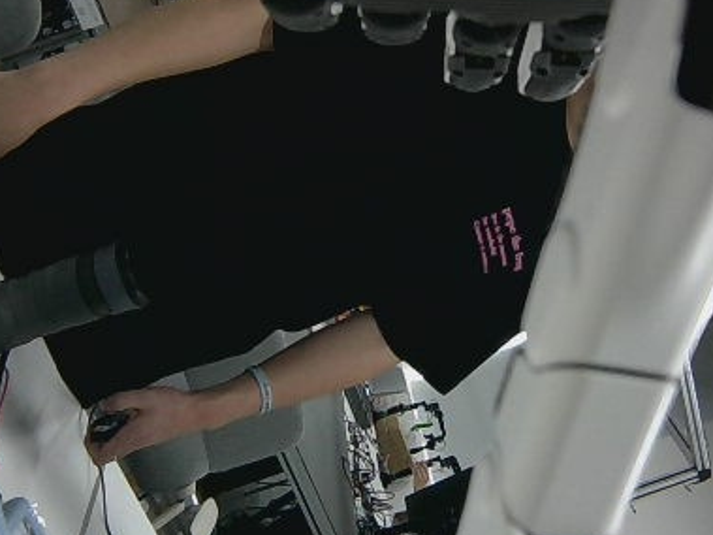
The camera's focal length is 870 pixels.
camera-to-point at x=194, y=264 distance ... 1.20 m
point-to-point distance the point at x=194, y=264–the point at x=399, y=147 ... 0.32 m
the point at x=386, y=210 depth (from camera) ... 1.20 m
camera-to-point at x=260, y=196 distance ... 1.19 m
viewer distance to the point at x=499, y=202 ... 1.20 m
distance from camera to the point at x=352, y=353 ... 1.33 m
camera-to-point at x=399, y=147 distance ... 1.17 m
